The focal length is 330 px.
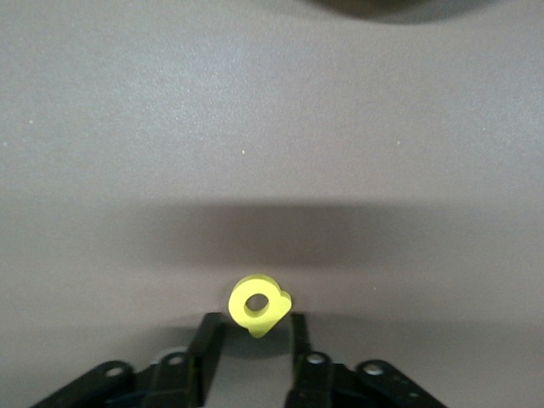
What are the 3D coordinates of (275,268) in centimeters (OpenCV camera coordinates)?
(0.1, 2.8, 15.4)

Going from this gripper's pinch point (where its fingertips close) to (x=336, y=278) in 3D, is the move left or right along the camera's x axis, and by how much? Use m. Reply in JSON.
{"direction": "right", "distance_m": 0.040}

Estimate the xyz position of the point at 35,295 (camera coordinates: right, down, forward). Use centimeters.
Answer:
(-11.0, 4.0, 14.9)

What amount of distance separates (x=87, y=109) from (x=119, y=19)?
40mm

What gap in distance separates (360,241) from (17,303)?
16.1 cm

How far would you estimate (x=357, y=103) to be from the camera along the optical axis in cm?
14.7

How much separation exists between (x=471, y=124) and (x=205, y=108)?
0.121 metres

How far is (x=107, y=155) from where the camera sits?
14.4cm

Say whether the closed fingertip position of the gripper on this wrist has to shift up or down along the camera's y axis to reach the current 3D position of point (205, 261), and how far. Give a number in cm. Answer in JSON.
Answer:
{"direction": "up", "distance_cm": 3.7}

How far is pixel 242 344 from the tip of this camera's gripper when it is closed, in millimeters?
9

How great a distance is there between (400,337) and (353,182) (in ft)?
0.267

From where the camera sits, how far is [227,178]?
148 mm

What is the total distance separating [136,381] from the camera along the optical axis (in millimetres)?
111

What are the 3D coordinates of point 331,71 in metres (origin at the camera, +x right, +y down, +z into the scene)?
(0.025, -0.060, 0.144)

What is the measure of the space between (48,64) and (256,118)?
0.090 metres

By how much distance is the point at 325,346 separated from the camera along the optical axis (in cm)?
16.0

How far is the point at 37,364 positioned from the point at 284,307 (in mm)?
119

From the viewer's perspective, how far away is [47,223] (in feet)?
0.478

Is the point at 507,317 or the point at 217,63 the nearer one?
the point at 217,63

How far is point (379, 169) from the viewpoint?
151mm

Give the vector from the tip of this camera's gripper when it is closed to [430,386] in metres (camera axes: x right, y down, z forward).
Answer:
(0.090, 0.029, 0.003)

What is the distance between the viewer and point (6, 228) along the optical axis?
0.475ft

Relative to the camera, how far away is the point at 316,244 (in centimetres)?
15.4
